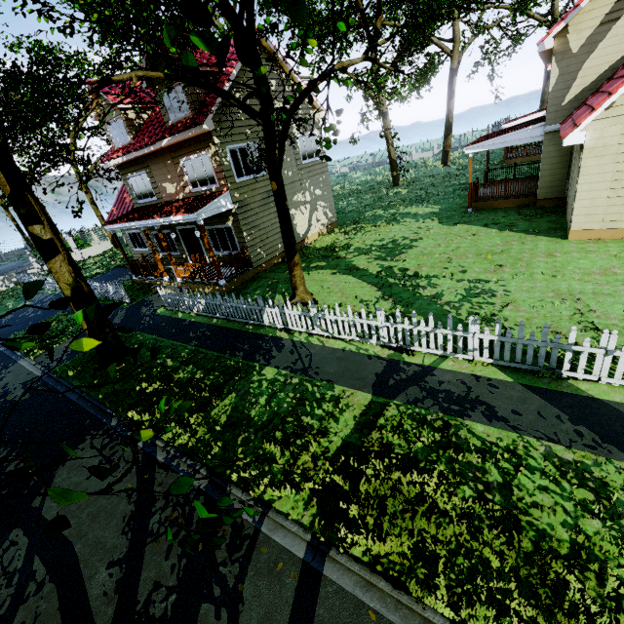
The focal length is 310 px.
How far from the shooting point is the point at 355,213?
896 inches

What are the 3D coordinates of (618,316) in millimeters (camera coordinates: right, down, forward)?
(6730, 96, 6848)

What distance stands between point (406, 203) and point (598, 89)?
1114 cm

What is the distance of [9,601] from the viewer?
15.0 feet

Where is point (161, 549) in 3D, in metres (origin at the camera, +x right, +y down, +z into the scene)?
(-2.30, 3.62, 4.75)

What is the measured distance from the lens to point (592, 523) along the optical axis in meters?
3.85

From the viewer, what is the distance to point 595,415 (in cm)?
503

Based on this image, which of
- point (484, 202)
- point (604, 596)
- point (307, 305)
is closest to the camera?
point (604, 596)

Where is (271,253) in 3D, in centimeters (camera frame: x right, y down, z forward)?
(-201, -294, 1553)

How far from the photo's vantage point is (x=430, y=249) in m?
13.0

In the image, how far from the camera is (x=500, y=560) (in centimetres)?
376

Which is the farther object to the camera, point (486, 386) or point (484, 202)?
point (484, 202)

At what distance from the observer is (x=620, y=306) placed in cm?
711

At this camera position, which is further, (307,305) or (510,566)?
(307,305)

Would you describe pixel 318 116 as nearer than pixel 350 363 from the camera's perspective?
No

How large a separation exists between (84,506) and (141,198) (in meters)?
15.7

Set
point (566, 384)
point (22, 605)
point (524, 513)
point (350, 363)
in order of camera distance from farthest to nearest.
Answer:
1. point (350, 363)
2. point (566, 384)
3. point (22, 605)
4. point (524, 513)

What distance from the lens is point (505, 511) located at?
161 inches

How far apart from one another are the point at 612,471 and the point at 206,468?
6357 mm

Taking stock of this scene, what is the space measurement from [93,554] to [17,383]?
893 cm

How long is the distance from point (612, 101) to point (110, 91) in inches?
744

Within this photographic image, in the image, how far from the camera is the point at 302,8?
64.3 inches

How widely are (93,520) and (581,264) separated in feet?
43.4
